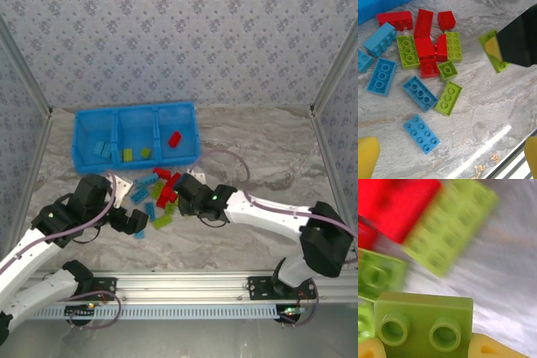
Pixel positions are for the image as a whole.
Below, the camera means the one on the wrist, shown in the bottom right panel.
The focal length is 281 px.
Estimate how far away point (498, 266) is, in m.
0.188
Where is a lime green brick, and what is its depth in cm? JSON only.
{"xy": [425, 352], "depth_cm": 8.8}
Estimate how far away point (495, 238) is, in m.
0.190
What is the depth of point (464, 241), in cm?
17.6
